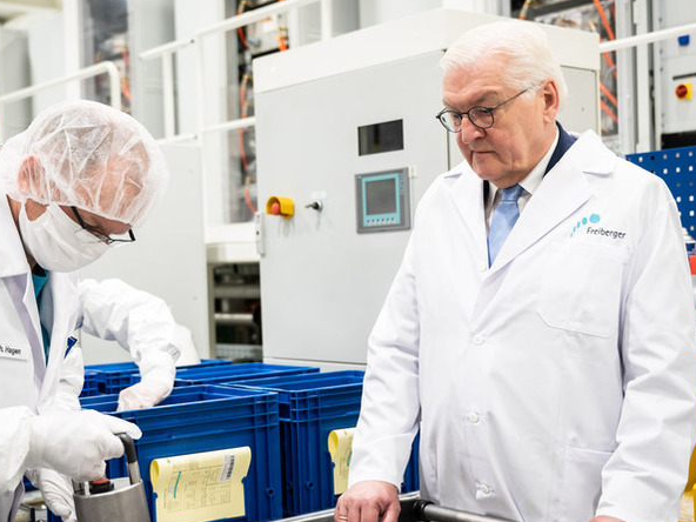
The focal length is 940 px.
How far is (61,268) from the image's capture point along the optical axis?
1654mm

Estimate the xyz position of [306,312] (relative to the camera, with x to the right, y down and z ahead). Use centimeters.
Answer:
(-13, 16, 301)

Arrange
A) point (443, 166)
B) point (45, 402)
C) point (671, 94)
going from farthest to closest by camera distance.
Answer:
point (671, 94) → point (443, 166) → point (45, 402)

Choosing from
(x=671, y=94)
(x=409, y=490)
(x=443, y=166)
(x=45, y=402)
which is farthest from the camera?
(x=671, y=94)

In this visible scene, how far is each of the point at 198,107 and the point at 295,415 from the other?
8.90ft

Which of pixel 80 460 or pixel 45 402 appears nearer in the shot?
pixel 80 460

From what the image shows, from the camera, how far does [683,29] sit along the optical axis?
9.65 ft

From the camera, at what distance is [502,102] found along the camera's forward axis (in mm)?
1598

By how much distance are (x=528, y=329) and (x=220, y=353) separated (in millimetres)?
3990

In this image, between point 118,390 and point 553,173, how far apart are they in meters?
1.35

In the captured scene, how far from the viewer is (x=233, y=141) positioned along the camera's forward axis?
5.88 meters

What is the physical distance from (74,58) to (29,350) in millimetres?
5786

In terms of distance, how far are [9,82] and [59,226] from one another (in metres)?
7.55

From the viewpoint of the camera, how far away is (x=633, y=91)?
15.2ft

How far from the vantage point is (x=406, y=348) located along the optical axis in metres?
1.73

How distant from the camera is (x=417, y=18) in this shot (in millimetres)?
2555

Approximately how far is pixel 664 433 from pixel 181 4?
261 inches

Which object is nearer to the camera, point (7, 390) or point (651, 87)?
point (7, 390)

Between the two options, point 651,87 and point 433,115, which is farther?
point 651,87

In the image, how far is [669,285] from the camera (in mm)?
1449

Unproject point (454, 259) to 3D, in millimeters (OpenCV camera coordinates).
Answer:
(188, -3, 1659)

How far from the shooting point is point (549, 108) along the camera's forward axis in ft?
5.46

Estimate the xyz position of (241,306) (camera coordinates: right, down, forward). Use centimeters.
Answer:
(-56, 24, 500)
